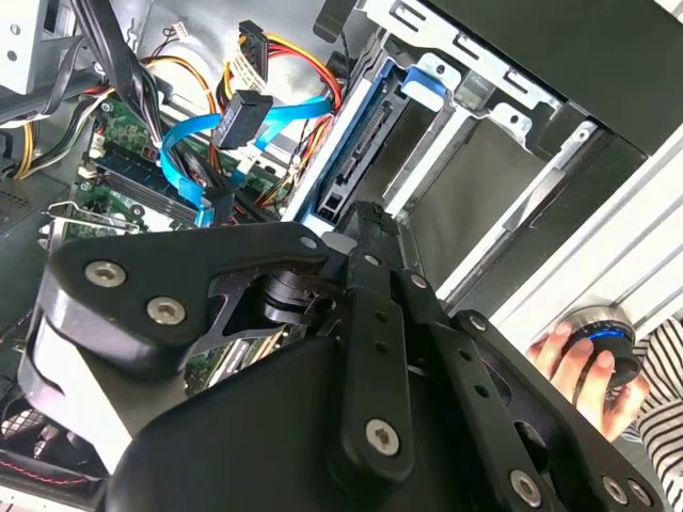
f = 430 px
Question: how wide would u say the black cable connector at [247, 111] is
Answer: Approximately 1.3 cm

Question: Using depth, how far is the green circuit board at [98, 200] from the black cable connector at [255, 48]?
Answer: Approximately 22.8 cm

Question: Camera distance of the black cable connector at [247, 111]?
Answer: Approximately 14.6 cm

